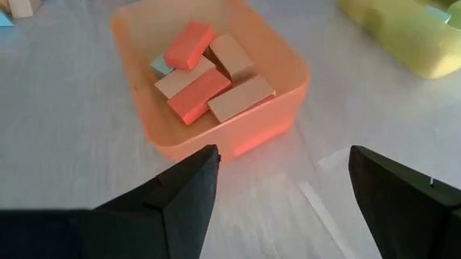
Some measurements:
**Question:** Someone facing the camera is told to glance toward the orange plastic tray seen at column 149, row 22. With 12 o'clock straight ahead, should they glance nearer 9 o'clock or 3 o'clock?
A. 9 o'clock
B. 3 o'clock
**Answer:** B.

**Question:** Which way should a virtual pan shift the view, left or right, so that the orange plastic tray seen at column 149, row 22 drifts toward the centre?
A. left
B. right
**Answer:** A.

